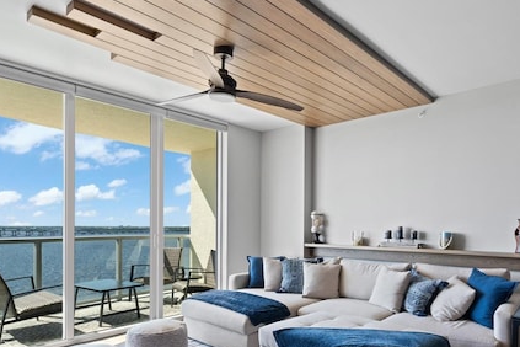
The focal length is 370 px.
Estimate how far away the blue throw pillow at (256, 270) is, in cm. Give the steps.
Edges: (255, 256), (256, 288)
Physical size: about 40.3 cm
Size in the image = sqrt((256 - 255)^2 + (288 - 256)^2) = 32 px
Distance = focal length * physical size / size in the image = 370 * 40.3 / 32 = 466.0 cm
